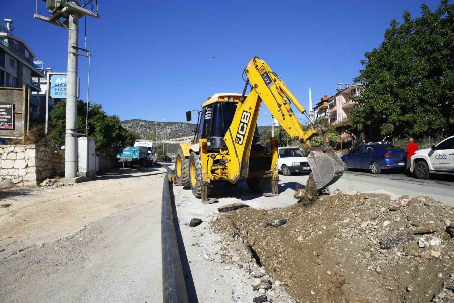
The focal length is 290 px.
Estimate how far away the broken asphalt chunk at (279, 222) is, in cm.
516.8
